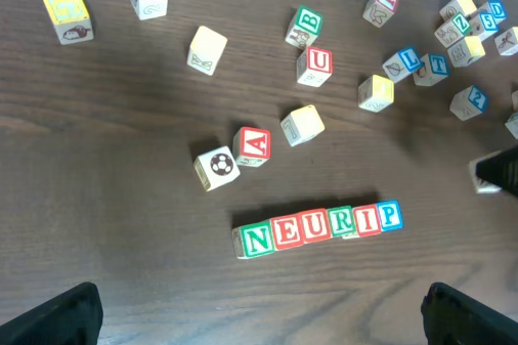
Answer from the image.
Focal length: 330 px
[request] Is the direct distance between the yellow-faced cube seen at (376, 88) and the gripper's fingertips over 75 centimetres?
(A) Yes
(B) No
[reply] B
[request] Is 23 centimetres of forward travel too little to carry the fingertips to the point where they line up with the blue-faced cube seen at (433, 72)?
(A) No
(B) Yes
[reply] B
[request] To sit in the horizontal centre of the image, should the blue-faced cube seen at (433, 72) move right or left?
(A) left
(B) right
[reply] A
